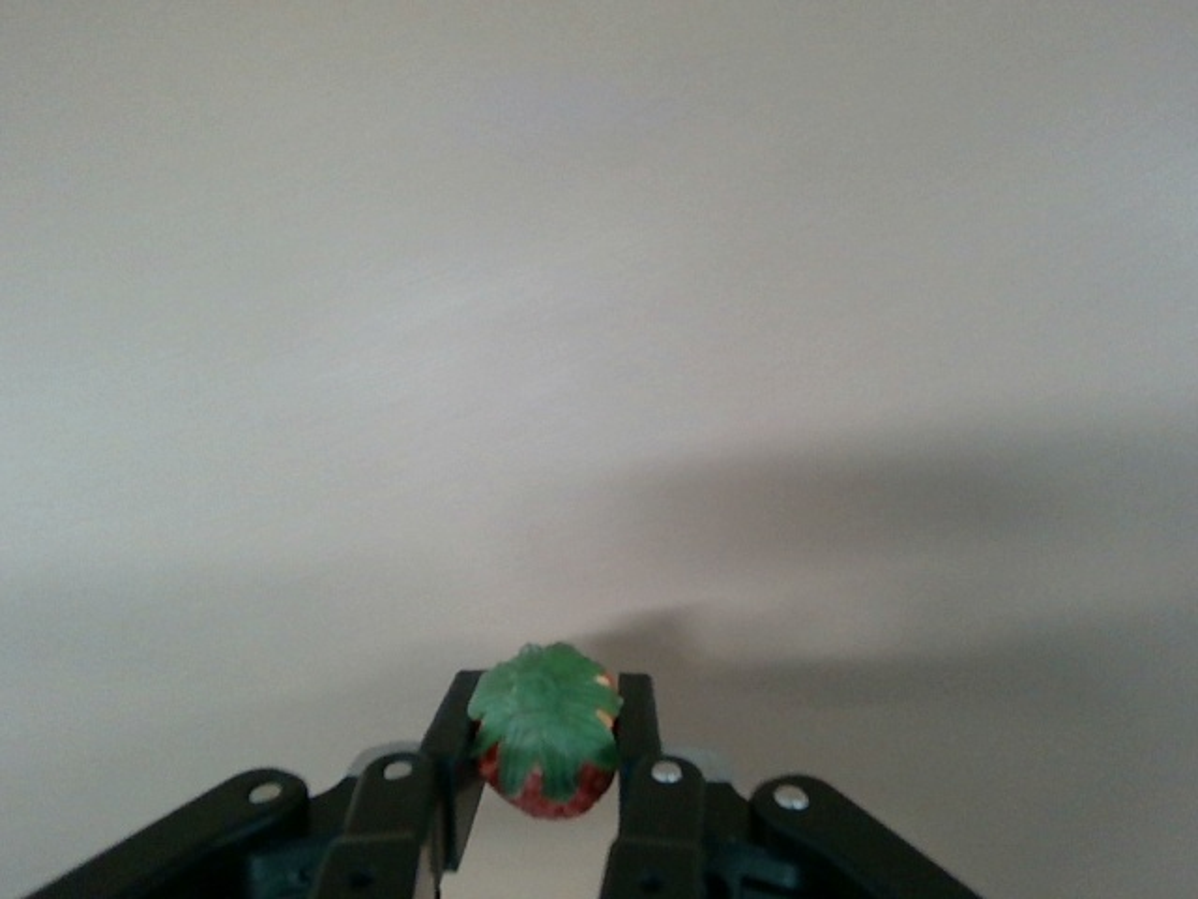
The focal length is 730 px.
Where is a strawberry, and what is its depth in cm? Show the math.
Position in the image: (543, 710)
Edges: (544, 647), (544, 817)
Size in pixels = 817 - 647 = 170 px
Actual size ≈ 3.0 cm
Depth = focal length * actual size / size in pixels = 730 * 3.0 / 170 = 12.9 cm
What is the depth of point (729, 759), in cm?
19.5
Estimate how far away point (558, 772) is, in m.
0.128
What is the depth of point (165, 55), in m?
0.210
